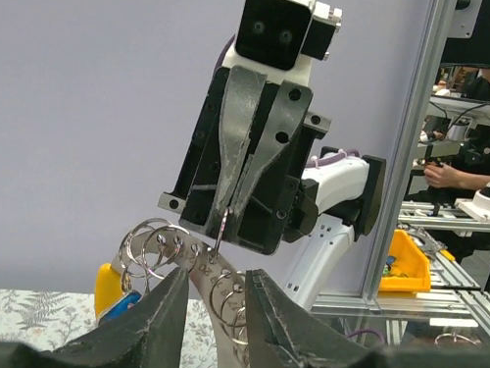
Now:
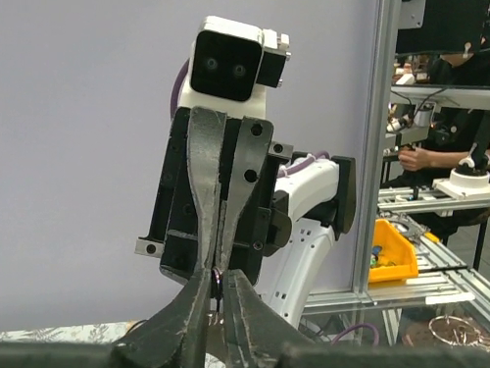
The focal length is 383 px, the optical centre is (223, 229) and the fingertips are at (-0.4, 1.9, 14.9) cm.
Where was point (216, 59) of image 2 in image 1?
[263, 23]
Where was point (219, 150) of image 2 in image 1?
[253, 109]
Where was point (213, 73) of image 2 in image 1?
[258, 37]
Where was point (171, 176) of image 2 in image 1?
[202, 133]
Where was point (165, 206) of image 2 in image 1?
[192, 164]
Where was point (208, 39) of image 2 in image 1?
[257, 0]
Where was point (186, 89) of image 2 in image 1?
[230, 53]
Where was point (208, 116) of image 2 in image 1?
[247, 76]
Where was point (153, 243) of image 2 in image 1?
[176, 199]
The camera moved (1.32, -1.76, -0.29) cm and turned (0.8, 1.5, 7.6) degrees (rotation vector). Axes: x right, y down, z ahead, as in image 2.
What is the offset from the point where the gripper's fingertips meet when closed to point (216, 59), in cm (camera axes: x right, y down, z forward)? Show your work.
In image 1: (263, 23)
Lens distortion: small
With the camera's turn undone = (263, 23) rotated by (-0.8, -1.5, -7.6) degrees = (226, 27)
Shift in y = 27 - 59 = -32 px
Pixels from centre = 27 - 229 = -202 px
Depth = (focal length × move down - pixels from centre × move ahead) / shift = (383 × (-1.76) - (-202) × (-0.29)) / (-32) = (-674.08 - 58.58) / (-32) = -732.66 / (-32) = 22.9 cm
Right of the camera ≈ -0.5 cm
Down from the camera ≈ -10.3 cm
From the fingertips = (right, down, depth) - fingertips = (-0.5, -10.3, 22.9) - (-0.4, 1.9, 14.9) = (-0.1, -12.2, 8.0) cm
If I closed now, would that point be between the fingertips? no
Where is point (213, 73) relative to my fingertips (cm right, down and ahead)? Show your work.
In image 1: (258, 37)
Lens distortion: small
With the camera's turn undone = (258, 37) rotated by (-0.8, -1.5, -7.6) degrees = (223, 42)
Shift in y = 42 - 73 = -31 px
Pixels from centre = 42 - 229 = -187 px
Depth = (focal length × move down - pixels from centre × move ahead) / shift = (383 × (-1.76) - (-187) × (-0.29)) / (-31) = (-674.08 - 54.23) / (-31) = -728.31 / (-31) = 23.5 cm
Right of the camera ≈ -0.7 cm
Down from the camera ≈ -9.7 cm
From the fingertips = (right, down, depth) - fingertips = (-0.7, -9.7, 23.5) - (-0.4, 1.9, 14.9) = (-0.3, -11.6, 8.6) cm
If I closed now, would that point be between the fingertips? no
